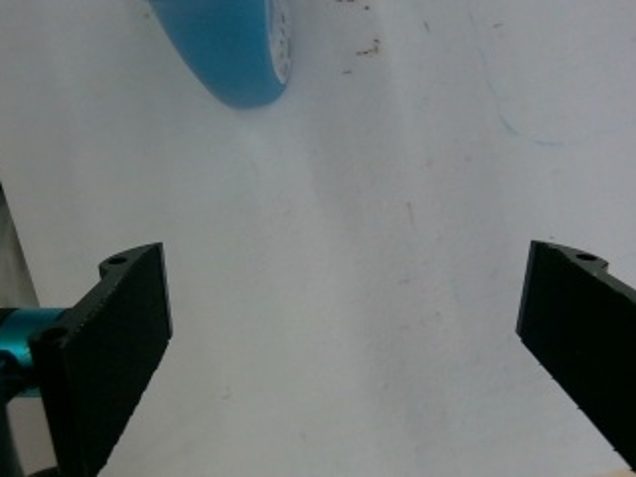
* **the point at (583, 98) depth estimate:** 25.0 cm
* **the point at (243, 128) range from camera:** 25.5 cm
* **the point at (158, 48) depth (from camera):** 25.3 cm
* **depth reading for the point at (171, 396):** 26.5 cm
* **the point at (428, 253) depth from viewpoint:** 25.7 cm
